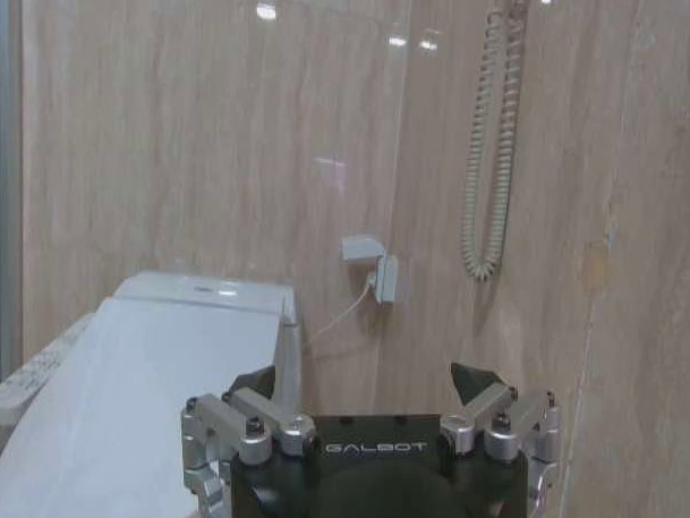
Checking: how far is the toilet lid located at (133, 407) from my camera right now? Approximately 58.1 centimeters
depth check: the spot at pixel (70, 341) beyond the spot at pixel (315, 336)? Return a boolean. False
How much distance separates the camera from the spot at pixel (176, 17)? Approximately 102.8 centimeters
